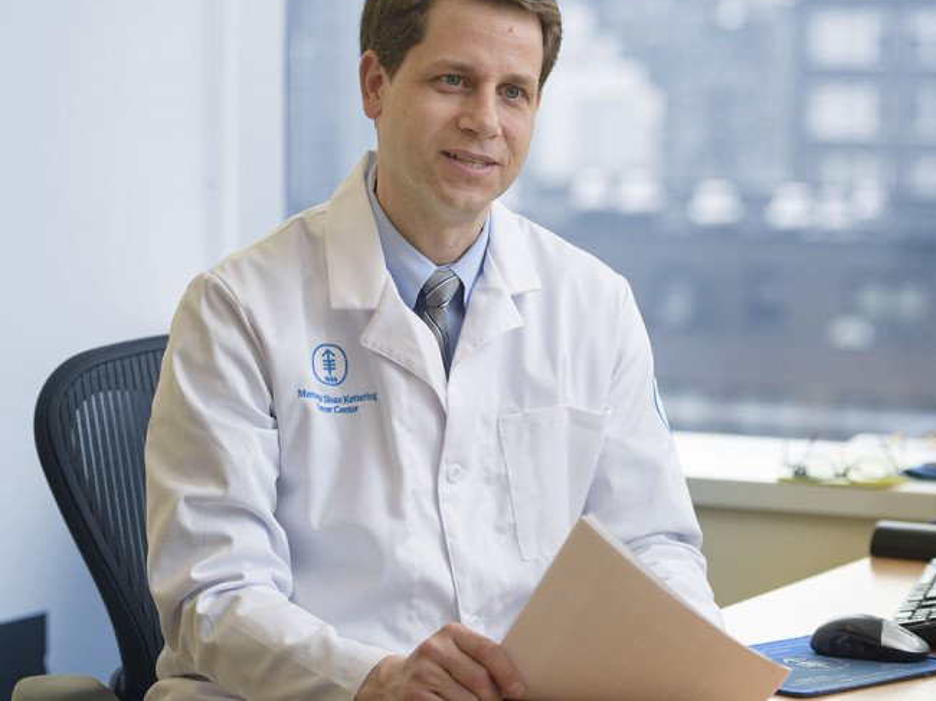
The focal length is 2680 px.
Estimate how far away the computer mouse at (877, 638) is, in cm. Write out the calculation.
Edges: (810, 636), (929, 645)
True span ≈ 10.3 cm
Span in the image = √((929 - 810)² + (645 - 636)²) = 119 px
Distance = focal length × true span / span in the image = 2680 × 10.3 / 119 = 232.0 cm
